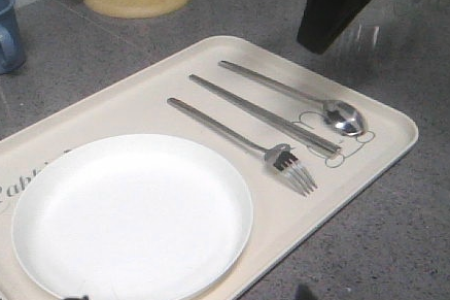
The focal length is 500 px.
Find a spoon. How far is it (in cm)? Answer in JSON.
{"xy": [342, 117], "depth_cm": 48.1}
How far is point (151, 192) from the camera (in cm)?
42.6
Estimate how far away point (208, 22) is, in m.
0.640
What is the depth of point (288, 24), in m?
0.629
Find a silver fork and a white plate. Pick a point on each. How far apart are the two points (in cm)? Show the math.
Silver fork: pixel (278, 158), depth ~ 43.5 cm
White plate: pixel (134, 221), depth ~ 40.3 cm
Offset across the image ~ 13.2 cm
Depth offset = 43.5 - 40.3 = 3.2 cm
Straight-line distance = sqrt(offset across the image**2 + depth offset**2) = sqrt(13.2**2 + 3.2**2) = 13.6 cm
